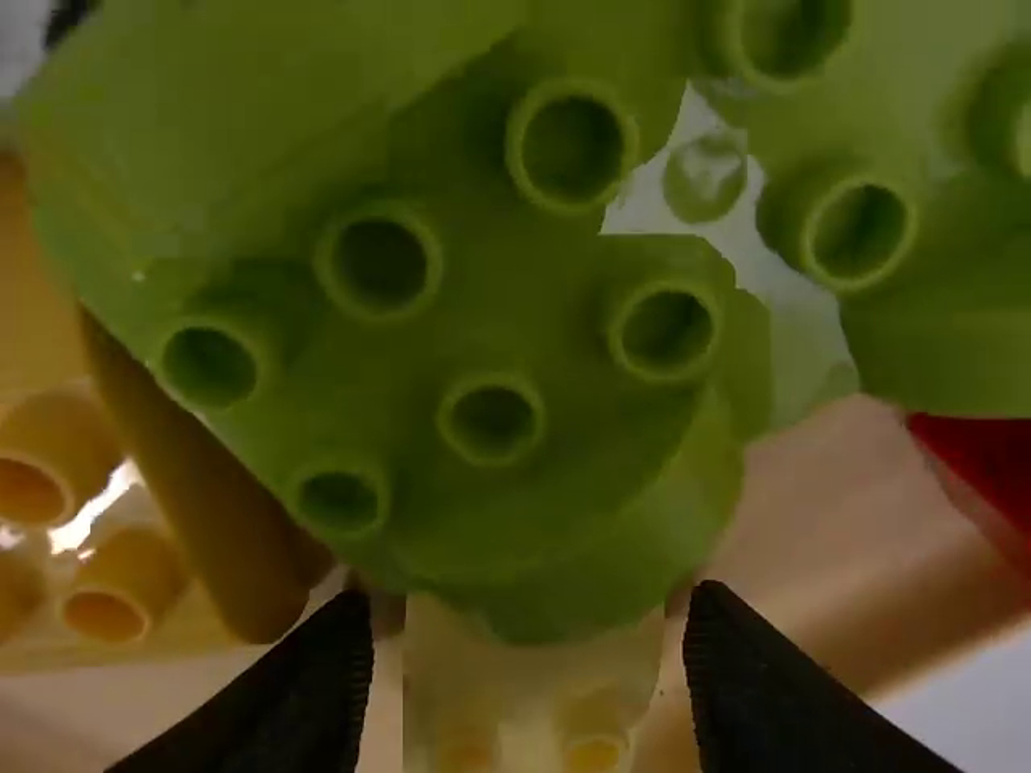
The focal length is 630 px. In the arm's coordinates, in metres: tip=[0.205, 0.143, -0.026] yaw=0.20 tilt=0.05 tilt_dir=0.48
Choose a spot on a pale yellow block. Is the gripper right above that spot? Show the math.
Pale yellow block: pixel (532, 675)
Where the gripper would land: (532, 620)
Error right in the image ≈ 0.000 m
Error up in the image ≈ 0.000 m
Image right, in the arm's axes = (cos(yaw), sin(yaw)) = (cos(0.20), sin(0.20)) = (0.980, 0.199)
Image up, in the arm's axes = (-sin(yaw), cos(yaw)) = (-0.199, 0.980)
Move = error right * image right + error up * image up = 0.000 * (0.980, 0.199) + 0.000 * (-0.199, 0.980) = (0.000, 0.000) m
Goal = tip + move = (0.205, 0.143) + (0.000, 0.000) = (0.205, 0.143) m
Distance to move = sqrt(0.000^2 + 0.000^2) = 0.000 m
Lined up (within 0.02 m)? 0.000 < 0.02, so yes
